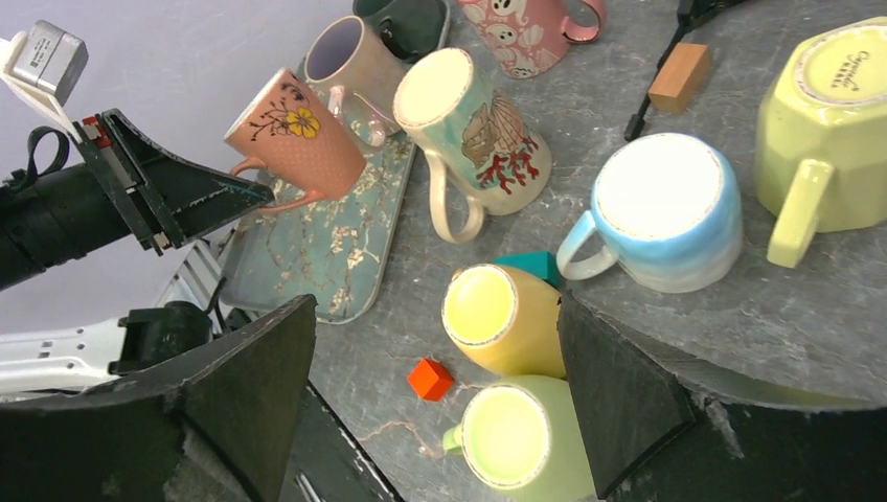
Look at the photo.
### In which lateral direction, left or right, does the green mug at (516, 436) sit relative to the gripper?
right

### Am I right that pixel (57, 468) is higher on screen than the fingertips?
no

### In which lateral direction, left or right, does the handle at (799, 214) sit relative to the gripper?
right

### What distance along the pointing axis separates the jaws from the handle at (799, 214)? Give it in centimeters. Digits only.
9.1

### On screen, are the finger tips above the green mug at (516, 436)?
yes

